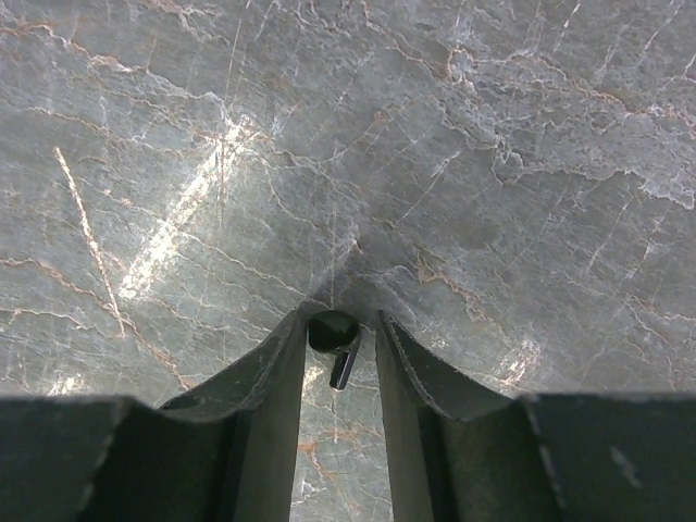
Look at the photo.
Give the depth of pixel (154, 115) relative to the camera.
About 137 mm.

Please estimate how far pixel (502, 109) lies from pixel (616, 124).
About 37 mm.

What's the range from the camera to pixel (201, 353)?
About 157 mm.

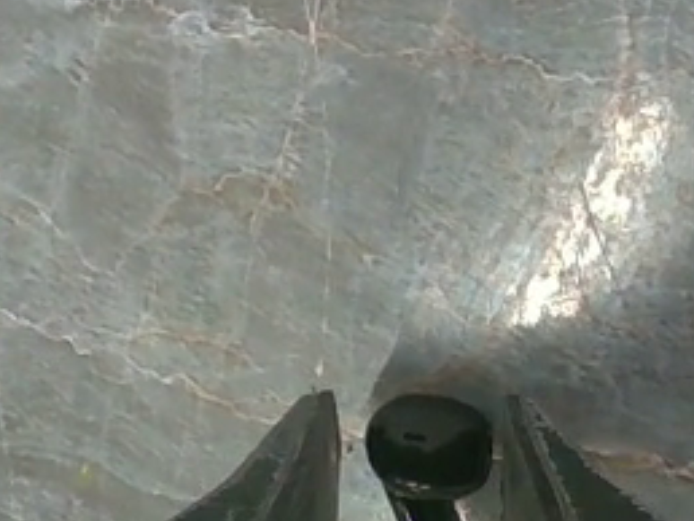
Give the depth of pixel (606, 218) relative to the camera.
About 143 mm.

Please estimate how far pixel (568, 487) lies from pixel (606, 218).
About 50 mm.

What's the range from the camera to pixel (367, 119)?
About 158 mm.

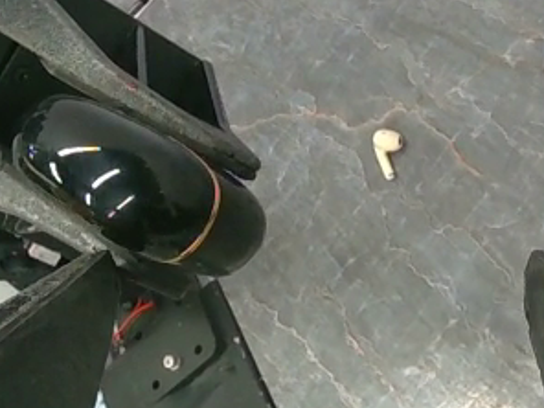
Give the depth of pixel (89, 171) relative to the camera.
About 137 mm.

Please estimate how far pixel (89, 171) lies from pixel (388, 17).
About 390 mm.

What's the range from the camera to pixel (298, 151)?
About 496 mm.

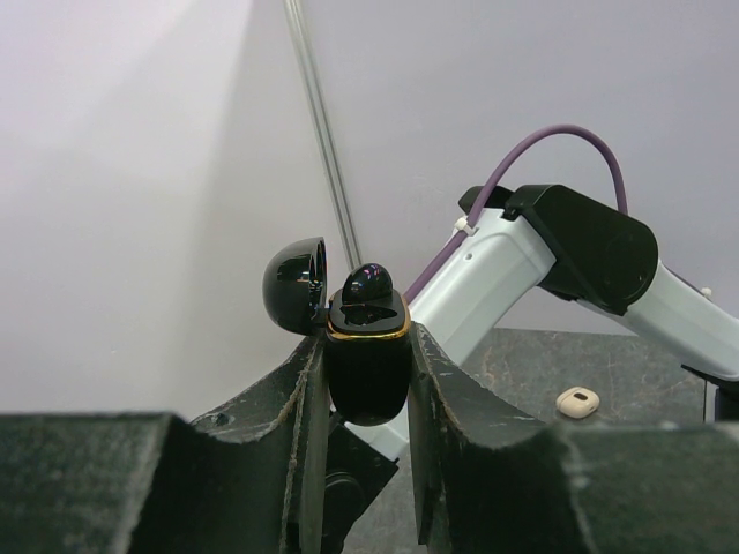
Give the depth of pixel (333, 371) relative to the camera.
About 124 mm.

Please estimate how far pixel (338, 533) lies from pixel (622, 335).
About 694 mm.

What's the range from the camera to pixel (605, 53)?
About 688 mm.

